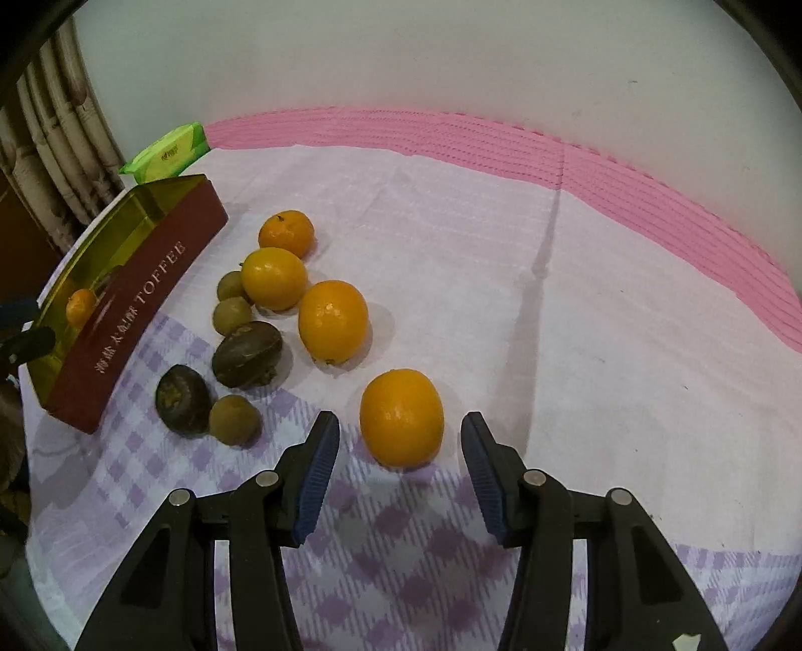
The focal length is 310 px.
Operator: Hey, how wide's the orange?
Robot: 33mm
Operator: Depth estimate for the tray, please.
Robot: 167mm
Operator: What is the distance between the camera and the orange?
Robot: 112mm
